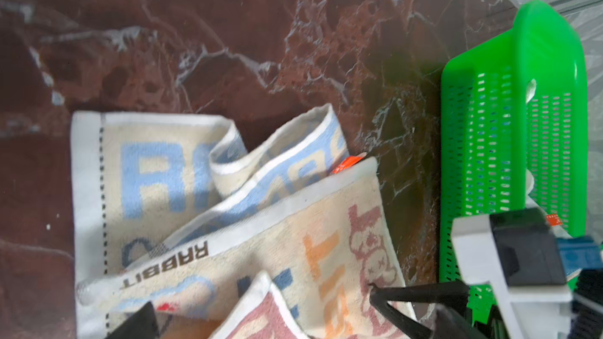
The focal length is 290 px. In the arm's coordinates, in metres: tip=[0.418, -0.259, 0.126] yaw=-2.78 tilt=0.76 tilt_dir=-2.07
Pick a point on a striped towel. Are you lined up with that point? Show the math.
Striped towel: pixel (262, 226)
Spot straight below the gripper: (198, 256)
Gap right in the image ≈ 0.045 m
Gap up in the image ≈ 0.010 m
Image right, in the arm's axes = (cos(yaw), sin(yaw)) = (cos(-2.78), sin(-2.78)) = (-0.935, -0.354)
Image up, in the arm's axes = (-sin(yaw), cos(yaw)) = (0.354, -0.935)
Move = gap right × image right + gap up × image up = 0.045 × (-0.935, -0.354) + 0.010 × (0.354, -0.935) = (-0.039, -0.025) m
New position = tip + move = (0.418, -0.259) + (-0.039, -0.025) = (0.379, -0.284) m
Length of the move = √((-0.039)² + (-0.025)²) = 0.046 m
Lined up (within 0.02 m)? 0.046 ≥ 0.02, so no
